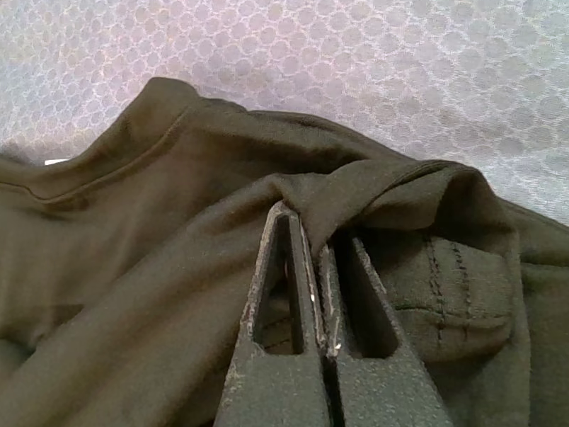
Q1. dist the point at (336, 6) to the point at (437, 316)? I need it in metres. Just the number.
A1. 0.11

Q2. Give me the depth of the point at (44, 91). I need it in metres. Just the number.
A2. 0.23

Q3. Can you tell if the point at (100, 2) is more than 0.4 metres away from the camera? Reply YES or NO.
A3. NO

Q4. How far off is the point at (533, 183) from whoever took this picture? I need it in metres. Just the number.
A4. 0.14

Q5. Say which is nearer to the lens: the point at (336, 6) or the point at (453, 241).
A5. point at (453, 241)

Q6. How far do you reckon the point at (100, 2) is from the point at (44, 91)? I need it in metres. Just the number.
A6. 0.05

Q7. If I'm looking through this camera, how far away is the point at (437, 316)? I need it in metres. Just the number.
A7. 0.12

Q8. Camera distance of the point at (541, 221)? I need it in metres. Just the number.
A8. 0.13

